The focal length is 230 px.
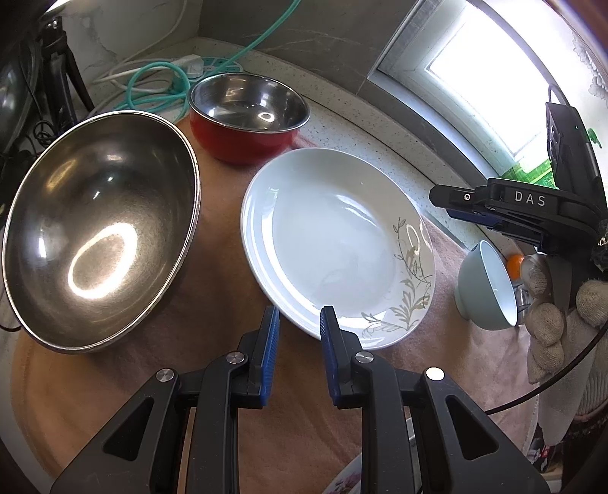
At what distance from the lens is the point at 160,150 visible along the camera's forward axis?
0.113 metres

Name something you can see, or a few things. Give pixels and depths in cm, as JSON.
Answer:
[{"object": "red bowl", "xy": [246, 114], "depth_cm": 20.3}, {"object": "white plate", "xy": [335, 244], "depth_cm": 20.1}, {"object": "large steel bowl", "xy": [102, 235], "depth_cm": 13.2}]

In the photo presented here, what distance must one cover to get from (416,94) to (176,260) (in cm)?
50.8

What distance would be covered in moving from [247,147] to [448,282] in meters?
0.258

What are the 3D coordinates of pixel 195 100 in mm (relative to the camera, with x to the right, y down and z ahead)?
(-90, -131, 156)

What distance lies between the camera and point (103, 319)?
10.3 cm

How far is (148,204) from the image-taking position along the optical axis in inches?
5.35

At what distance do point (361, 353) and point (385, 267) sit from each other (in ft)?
0.480

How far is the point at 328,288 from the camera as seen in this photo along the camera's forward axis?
7.16 inches

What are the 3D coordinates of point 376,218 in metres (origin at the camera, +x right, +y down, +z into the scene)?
(0.079, -0.035, 0.231)

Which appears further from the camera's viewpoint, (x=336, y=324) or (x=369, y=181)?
(x=369, y=181)

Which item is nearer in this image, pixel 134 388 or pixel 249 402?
pixel 249 402

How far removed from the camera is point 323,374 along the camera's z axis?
15.6 centimetres

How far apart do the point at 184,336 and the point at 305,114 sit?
0.203 m

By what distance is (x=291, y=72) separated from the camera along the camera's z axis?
31.5cm

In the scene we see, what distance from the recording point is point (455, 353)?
0.662 ft

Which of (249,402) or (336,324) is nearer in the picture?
(249,402)

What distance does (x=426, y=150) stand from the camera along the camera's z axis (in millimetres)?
335
